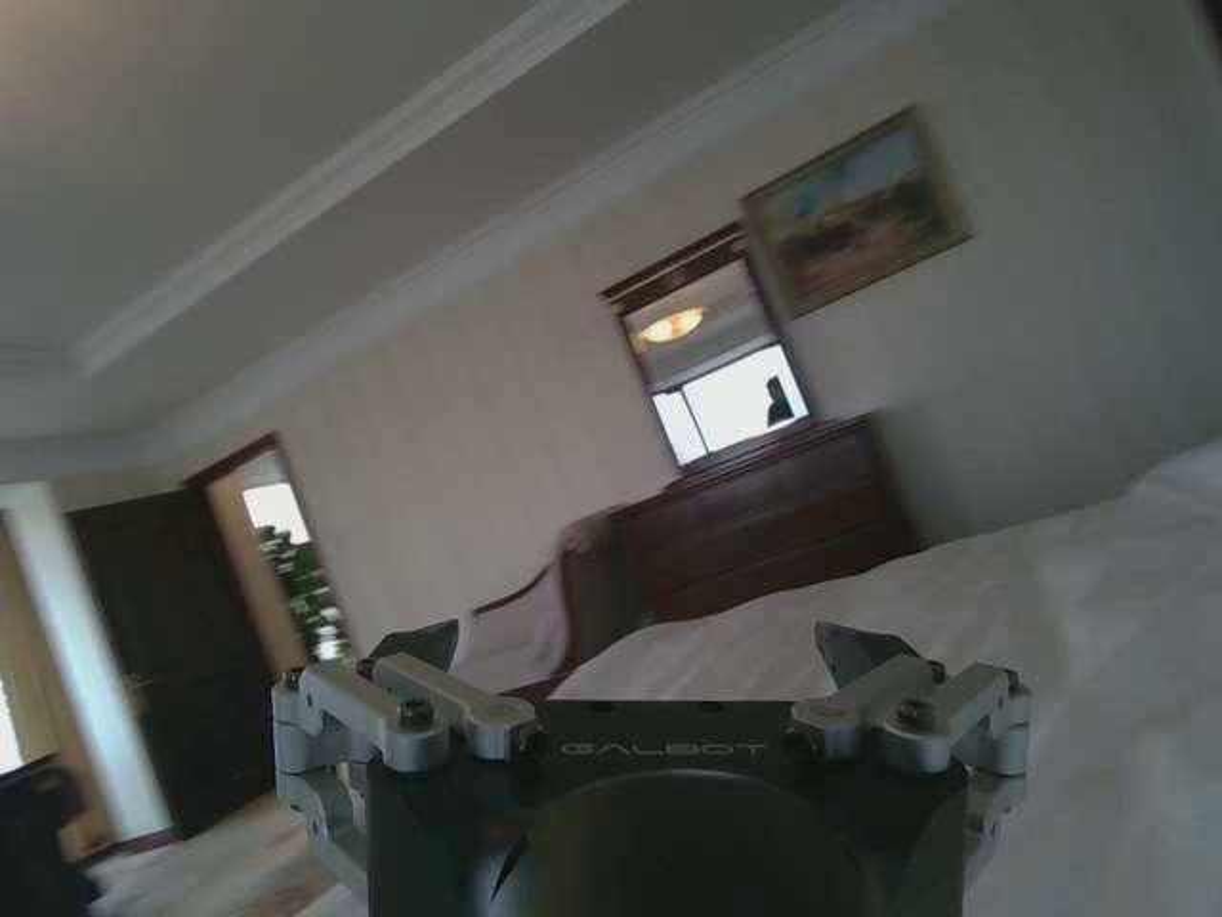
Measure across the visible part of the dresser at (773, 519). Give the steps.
Physical size: about 114.4 cm
Edges: (633, 576), (888, 474)
Size in the image = sqrt((888 - 633)^2 + (576 - 474)^2) = 275 px
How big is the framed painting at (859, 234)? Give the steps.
Physical size: about 61.0 cm
Edges: (822, 154), (880, 279)
Size in the image = sqrt((880 - 822)^2 + (279 - 154)^2) = 138 px
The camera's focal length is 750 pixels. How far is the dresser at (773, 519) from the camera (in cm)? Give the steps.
Depth = focal length * physical size / size in the image = 750 * 114.4 / 275 = 312.0 cm
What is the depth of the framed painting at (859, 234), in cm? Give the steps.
Depth = focal length * physical size / size in the image = 750 * 61.0 / 138 = 331.5 cm
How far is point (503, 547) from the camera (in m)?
4.092
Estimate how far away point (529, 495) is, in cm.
399.8
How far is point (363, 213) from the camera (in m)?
3.223
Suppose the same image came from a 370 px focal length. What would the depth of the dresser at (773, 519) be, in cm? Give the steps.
Depth = focal length * physical size / size in the image = 370 * 114.4 / 275 = 153.9 cm
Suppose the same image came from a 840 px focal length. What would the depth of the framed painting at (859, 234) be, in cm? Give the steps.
Depth = focal length * physical size / size in the image = 840 * 61.0 / 138 = 371.3 cm
